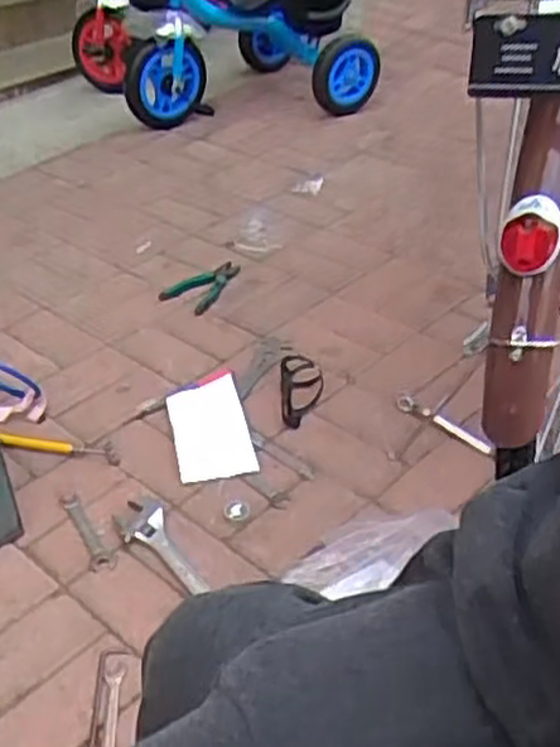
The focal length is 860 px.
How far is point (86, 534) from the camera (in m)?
1.21
